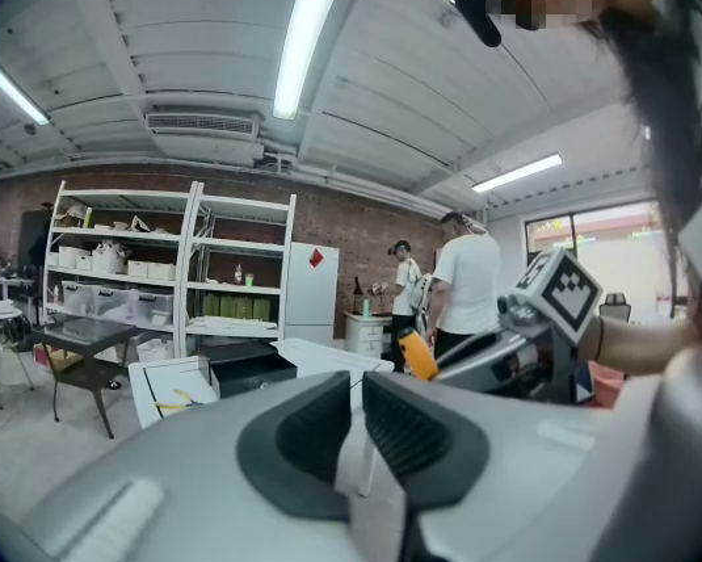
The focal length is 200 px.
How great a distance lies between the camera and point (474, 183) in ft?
9.111

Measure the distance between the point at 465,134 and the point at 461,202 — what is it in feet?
6.419

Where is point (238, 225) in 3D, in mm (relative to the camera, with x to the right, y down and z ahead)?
(-1465, -717, 2311)

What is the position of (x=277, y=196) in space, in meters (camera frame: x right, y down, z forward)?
(-1.023, -1.173, 2.522)

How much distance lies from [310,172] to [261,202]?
2.880 feet

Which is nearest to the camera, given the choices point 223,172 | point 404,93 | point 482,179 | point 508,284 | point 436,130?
point 404,93

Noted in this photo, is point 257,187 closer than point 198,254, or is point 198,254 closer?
point 198,254

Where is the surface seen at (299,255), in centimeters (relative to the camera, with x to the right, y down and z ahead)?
(-53.3, -26.6, 201.3)

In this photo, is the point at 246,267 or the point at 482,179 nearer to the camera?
the point at 246,267

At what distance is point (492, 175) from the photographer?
2.471 meters

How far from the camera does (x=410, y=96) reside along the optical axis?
4.723 ft

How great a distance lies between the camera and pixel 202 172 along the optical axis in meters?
2.122

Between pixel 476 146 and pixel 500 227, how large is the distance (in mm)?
2363

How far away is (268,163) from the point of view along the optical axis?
235.0cm

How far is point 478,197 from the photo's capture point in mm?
3248

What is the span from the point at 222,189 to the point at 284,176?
2.826ft

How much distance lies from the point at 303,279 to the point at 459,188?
306.6 centimetres

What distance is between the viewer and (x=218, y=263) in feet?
7.239

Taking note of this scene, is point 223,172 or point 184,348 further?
point 223,172

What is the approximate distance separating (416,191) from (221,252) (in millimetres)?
3135

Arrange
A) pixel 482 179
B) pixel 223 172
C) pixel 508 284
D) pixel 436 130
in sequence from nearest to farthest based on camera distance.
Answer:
pixel 436 130 < pixel 223 172 < pixel 482 179 < pixel 508 284

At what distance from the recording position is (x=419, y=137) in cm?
201.0

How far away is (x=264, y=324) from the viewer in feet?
6.368
